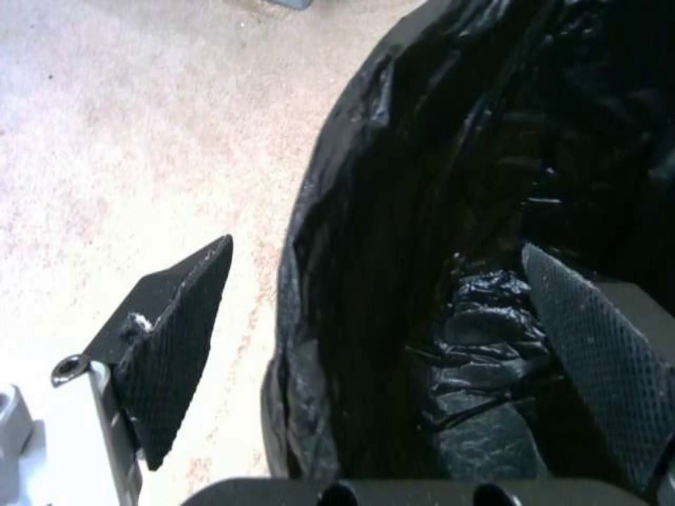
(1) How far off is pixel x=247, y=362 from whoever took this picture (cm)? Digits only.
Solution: 37.0
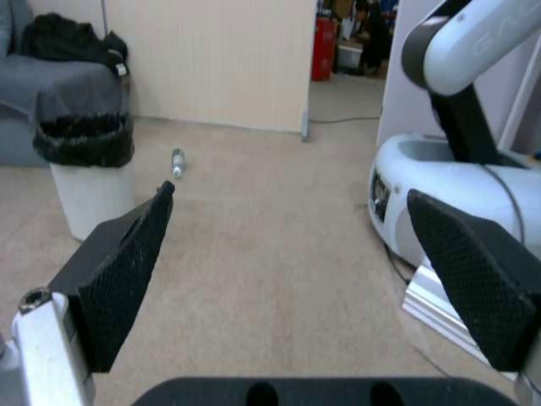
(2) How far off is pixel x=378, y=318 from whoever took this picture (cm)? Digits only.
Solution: 67.9
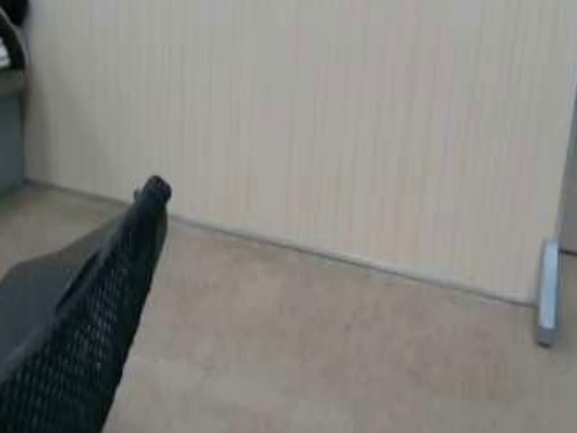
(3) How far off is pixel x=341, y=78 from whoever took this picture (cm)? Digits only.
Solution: 112.4
